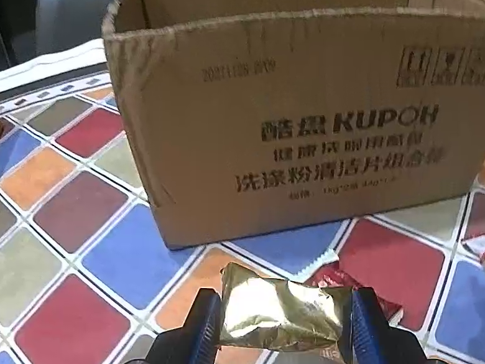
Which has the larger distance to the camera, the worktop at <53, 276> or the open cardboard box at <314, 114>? The worktop, I'd say.
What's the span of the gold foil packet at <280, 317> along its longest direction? 37 mm or so.
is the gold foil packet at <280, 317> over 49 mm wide No.
